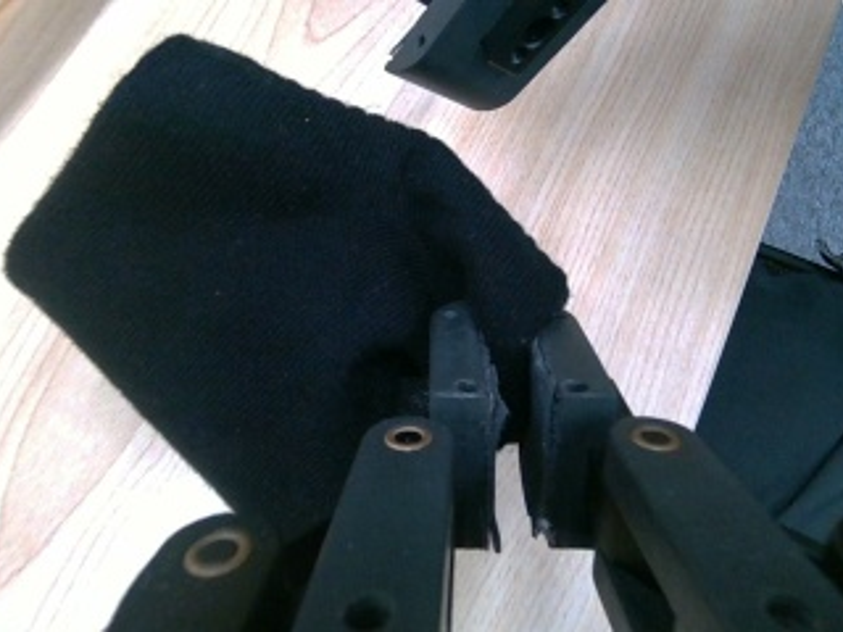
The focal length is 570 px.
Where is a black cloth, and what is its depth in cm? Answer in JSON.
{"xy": [256, 230], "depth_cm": 8.3}
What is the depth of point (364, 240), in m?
0.087
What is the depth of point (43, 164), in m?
0.148
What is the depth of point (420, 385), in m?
0.094
